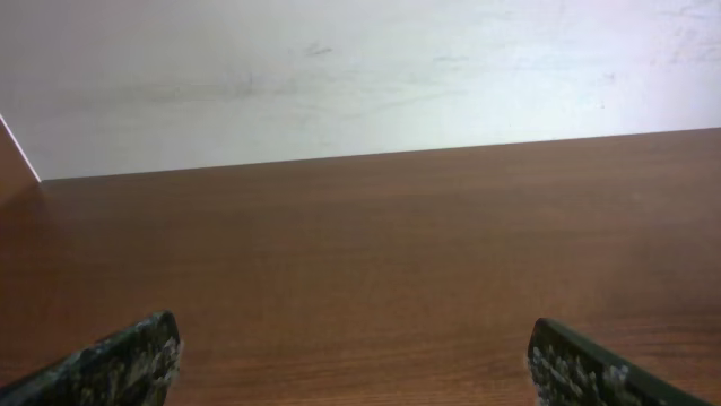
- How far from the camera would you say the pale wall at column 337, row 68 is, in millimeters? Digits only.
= 562
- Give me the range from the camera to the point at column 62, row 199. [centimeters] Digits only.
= 57.6
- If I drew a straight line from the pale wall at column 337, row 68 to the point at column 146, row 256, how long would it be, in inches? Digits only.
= 14.5
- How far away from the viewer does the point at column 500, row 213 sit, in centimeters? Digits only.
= 44.4
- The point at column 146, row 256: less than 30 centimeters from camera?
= no
